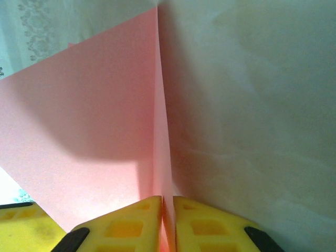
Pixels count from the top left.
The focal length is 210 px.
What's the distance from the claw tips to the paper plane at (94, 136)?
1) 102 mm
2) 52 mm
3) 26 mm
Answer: 2
